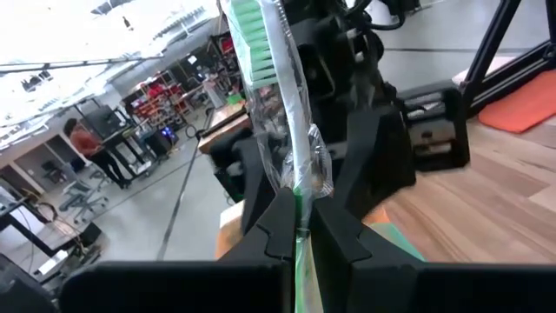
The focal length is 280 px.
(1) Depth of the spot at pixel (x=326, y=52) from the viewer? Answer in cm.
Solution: 18.8
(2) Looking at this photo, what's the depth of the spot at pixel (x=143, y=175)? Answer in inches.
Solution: 202.3
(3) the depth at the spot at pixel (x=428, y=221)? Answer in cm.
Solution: 38.3
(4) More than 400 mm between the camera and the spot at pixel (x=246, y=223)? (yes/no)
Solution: No
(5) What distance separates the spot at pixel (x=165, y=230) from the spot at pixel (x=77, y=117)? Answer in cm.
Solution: 308.7
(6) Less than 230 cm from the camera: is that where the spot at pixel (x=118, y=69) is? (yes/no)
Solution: No
